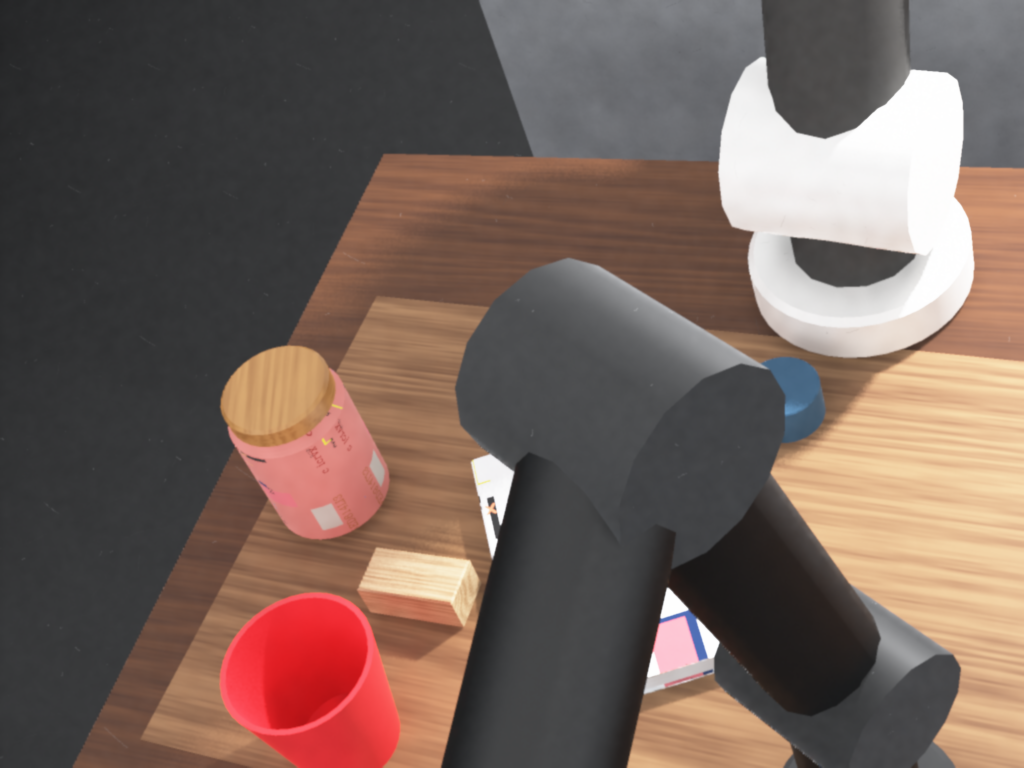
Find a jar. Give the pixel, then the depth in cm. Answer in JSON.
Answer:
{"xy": [305, 442], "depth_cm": 94.6}

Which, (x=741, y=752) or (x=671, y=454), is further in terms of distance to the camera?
(x=741, y=752)

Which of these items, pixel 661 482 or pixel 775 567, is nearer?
pixel 661 482

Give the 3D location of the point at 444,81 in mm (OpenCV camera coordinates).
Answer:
(-104, -467, 2582)

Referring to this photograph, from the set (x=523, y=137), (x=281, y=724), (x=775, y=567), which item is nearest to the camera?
(x=775, y=567)

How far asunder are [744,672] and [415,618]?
12.23 inches

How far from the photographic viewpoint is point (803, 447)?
962 millimetres

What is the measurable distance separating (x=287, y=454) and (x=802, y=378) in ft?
0.977

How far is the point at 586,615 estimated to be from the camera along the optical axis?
0.470m

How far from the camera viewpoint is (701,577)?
550mm

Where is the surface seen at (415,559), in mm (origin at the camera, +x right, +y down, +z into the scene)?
(-55, 100, 953)

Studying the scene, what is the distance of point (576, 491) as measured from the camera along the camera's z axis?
1.567 feet

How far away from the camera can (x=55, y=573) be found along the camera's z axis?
2.138m

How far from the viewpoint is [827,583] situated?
1.974 ft

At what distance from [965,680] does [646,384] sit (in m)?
0.446

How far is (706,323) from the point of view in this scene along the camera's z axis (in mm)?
1044

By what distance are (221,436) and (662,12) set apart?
3.525ft

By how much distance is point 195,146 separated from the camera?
264.7 cm

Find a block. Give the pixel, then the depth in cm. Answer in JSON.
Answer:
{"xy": [419, 586], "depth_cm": 94.0}
